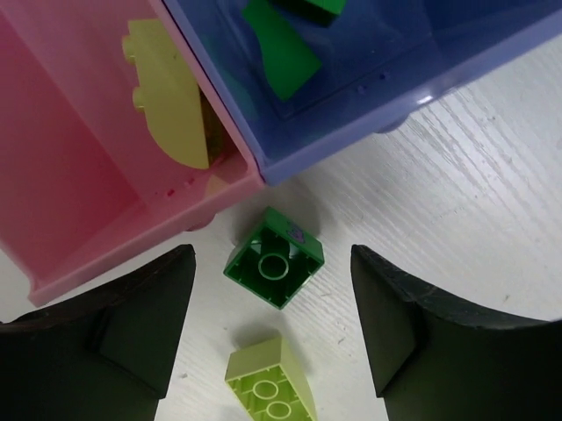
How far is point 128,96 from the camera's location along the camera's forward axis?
141 mm

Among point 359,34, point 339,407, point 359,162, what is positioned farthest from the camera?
point 339,407

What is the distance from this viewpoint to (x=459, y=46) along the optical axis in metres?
0.084

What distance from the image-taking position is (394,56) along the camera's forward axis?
0.430 ft

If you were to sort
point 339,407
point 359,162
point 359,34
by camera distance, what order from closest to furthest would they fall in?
point 359,34 → point 359,162 → point 339,407

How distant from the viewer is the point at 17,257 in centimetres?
9.3

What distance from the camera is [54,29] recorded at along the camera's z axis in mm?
132

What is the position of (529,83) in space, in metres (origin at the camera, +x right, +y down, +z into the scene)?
(0.099, -0.053, 0.137)

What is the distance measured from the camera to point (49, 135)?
0.124 meters

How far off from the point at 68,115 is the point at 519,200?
0.198 m

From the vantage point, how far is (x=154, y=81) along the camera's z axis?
0.109m

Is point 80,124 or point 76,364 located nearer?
point 76,364

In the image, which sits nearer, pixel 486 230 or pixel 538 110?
pixel 538 110

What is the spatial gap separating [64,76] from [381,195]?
14.3 centimetres

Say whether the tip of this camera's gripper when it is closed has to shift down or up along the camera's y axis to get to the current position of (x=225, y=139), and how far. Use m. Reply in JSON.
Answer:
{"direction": "up", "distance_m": 0.045}

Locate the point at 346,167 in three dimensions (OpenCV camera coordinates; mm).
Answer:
(28, -21, 152)

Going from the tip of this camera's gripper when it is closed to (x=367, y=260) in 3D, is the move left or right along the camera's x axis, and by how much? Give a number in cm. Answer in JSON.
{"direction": "right", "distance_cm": 3.5}

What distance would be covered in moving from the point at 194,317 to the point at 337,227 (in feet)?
0.300

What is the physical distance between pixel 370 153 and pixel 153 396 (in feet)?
0.403

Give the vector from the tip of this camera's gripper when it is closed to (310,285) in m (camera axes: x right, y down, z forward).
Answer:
(0.020, 0.020, 0.026)

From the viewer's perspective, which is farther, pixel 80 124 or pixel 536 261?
pixel 536 261

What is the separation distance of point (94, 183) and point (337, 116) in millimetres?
100

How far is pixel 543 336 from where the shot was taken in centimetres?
4.3

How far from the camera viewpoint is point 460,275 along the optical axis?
17.0 cm

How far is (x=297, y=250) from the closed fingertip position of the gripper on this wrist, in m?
0.012

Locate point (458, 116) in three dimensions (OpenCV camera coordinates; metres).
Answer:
(0.073, -0.041, 0.142)

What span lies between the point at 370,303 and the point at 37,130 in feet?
0.431
